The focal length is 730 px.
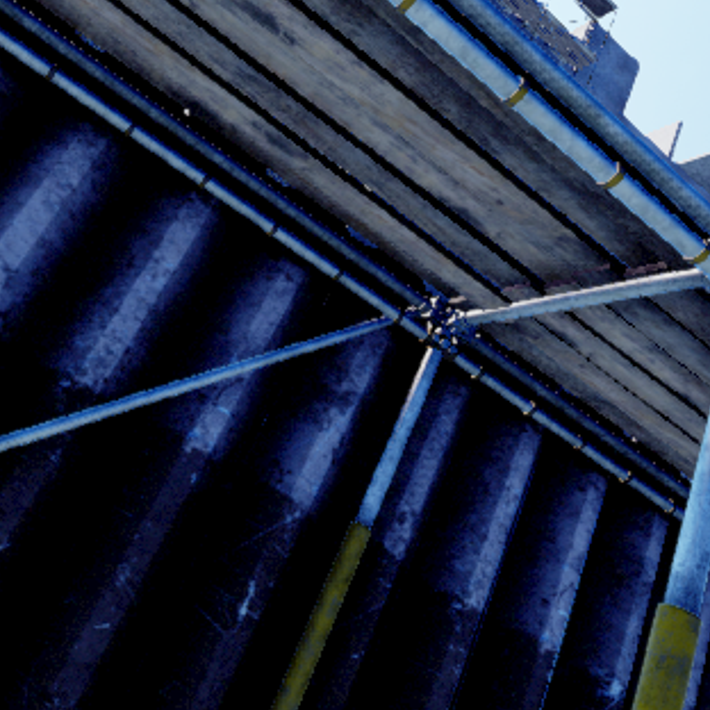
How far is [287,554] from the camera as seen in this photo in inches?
122

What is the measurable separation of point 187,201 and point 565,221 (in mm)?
1513

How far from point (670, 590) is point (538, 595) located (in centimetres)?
203

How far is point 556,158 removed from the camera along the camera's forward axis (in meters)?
2.09

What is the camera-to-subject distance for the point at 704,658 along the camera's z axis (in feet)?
13.9

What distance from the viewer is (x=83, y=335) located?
2.78 m

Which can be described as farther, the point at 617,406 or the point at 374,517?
the point at 617,406

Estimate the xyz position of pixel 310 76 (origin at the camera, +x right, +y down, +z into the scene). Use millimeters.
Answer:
(-144, -911, 2260)

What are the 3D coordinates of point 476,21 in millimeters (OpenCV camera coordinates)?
(295, -812, 1686)

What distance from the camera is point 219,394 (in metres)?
2.98

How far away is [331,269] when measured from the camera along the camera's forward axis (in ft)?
10.2

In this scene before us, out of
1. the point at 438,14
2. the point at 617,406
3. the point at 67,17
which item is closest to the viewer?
the point at 438,14

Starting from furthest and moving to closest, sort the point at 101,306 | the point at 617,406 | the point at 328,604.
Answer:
the point at 617,406 → the point at 328,604 → the point at 101,306

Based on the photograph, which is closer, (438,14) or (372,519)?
(438,14)

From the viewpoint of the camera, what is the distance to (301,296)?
3.25 metres

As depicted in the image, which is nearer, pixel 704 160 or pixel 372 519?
pixel 372 519

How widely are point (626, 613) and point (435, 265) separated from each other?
7.30 ft

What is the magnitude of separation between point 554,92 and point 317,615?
2.15 m

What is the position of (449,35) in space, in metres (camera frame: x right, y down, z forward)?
(0.22, -0.74, 1.61)

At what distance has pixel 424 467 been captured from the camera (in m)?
3.45

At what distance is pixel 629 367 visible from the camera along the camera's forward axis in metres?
3.13

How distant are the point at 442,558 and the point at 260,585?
964mm

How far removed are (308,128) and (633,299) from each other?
1310 millimetres
